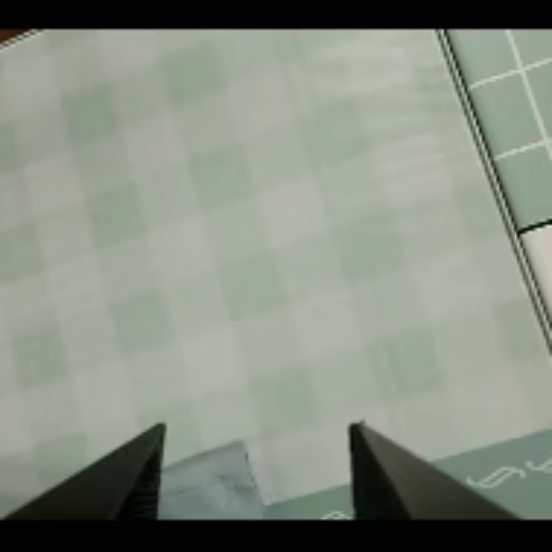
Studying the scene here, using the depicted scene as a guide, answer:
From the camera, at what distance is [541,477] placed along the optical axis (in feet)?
1.316

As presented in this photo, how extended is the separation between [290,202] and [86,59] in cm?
19.7

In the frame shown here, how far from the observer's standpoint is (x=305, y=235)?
454 mm

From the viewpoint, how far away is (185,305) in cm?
45.4

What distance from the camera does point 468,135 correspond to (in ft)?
1.475

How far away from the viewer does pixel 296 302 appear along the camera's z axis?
0.444 metres

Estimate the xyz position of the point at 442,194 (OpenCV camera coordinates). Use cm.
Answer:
(10.8, -5.3, 44.5)

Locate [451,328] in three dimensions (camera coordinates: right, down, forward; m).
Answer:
(0.110, 0.033, 0.425)

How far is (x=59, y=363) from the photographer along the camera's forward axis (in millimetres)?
461

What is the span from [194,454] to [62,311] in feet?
0.457

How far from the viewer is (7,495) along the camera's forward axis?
451 millimetres

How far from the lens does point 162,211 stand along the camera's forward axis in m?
0.475

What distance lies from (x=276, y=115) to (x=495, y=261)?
0.178 m

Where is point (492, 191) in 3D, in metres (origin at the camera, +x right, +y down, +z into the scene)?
(0.139, -0.054, 0.442)

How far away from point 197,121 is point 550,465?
12.79 inches

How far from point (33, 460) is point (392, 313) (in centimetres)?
26.4

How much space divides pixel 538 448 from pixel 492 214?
148mm

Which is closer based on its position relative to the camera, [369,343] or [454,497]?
[454,497]

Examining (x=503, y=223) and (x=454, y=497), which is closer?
(x=454, y=497)

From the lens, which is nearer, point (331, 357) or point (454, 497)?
point (454, 497)

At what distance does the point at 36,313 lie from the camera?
0.474m
